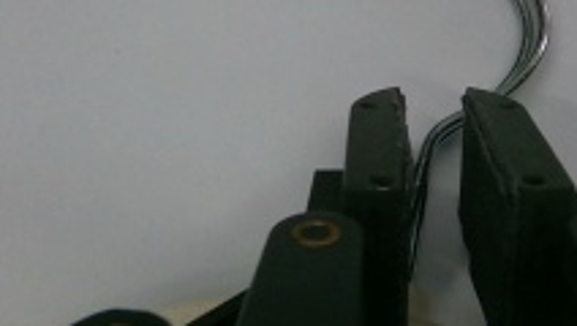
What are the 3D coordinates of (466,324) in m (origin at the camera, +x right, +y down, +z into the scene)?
(0.030, 0.027, 0.099)

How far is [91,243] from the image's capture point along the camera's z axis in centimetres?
11.9

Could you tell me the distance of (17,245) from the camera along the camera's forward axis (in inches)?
4.79

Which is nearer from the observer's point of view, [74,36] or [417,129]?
[417,129]

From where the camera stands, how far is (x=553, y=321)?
0.069 m

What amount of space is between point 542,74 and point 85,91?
9.5 centimetres

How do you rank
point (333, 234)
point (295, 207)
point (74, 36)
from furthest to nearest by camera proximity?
1. point (74, 36)
2. point (295, 207)
3. point (333, 234)

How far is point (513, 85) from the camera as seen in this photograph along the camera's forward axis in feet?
0.362

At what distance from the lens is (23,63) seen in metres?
0.137

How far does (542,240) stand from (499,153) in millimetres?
12

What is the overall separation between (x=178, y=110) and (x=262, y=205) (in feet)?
0.091

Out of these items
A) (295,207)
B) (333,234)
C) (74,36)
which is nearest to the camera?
(333,234)

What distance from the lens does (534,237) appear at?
0.066m

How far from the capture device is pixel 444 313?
0.100m

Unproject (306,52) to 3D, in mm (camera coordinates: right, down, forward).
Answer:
(4, -23, 124)

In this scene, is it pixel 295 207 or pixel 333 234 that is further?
pixel 295 207

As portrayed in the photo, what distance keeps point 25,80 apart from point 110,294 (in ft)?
0.171

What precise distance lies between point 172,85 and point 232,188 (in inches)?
1.07

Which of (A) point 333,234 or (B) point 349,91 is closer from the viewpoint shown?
(A) point 333,234

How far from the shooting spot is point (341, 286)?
0.059m

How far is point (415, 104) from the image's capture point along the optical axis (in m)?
0.115

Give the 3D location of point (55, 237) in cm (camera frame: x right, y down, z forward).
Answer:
(-4.3, 1.4, 12.1)

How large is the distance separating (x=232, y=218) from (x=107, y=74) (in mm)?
44
